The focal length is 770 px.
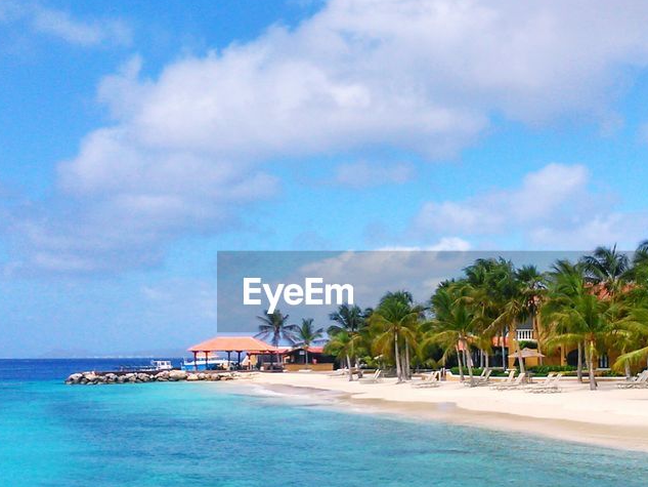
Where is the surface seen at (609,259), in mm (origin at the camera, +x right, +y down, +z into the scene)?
(15684, 889, 40942)

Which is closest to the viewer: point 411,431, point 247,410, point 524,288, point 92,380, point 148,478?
point 148,478

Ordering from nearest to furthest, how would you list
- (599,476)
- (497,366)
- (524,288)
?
(599,476)
(524,288)
(497,366)

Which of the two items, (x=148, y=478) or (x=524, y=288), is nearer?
(x=148, y=478)

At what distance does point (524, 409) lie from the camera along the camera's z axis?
2587 centimetres

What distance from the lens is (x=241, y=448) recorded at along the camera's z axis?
65.0 ft

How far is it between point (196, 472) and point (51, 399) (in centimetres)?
3587

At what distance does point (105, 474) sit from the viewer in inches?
654

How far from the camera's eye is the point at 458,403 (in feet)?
101

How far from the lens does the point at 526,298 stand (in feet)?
131

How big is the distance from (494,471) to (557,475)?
4.19 ft

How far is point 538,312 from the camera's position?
1525 inches

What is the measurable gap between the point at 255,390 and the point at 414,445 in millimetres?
34547

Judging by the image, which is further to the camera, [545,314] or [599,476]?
[545,314]

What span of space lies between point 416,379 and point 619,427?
30.9m

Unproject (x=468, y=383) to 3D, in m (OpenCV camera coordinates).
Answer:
(7.95, 7.74, 41.52)

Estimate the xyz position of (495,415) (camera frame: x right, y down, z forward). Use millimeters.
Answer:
(5713, 5726, 24898)

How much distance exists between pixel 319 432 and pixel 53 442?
7.83 m

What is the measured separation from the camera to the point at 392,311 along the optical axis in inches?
2001

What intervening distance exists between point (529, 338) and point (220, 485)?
41.3 meters

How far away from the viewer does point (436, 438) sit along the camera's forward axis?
1959 centimetres

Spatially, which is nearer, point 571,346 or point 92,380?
point 571,346

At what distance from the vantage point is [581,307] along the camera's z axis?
31.9 meters
